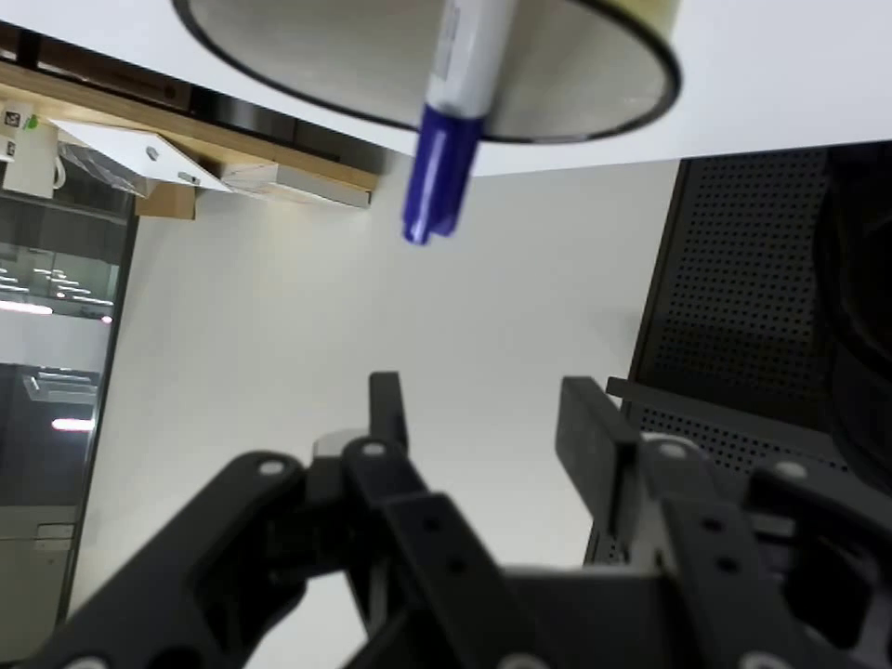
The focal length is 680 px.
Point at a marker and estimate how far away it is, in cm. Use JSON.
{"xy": [470, 82], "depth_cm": 14.2}
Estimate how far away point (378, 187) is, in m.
1.298
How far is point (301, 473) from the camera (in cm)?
12.0
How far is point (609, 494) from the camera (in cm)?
13.7
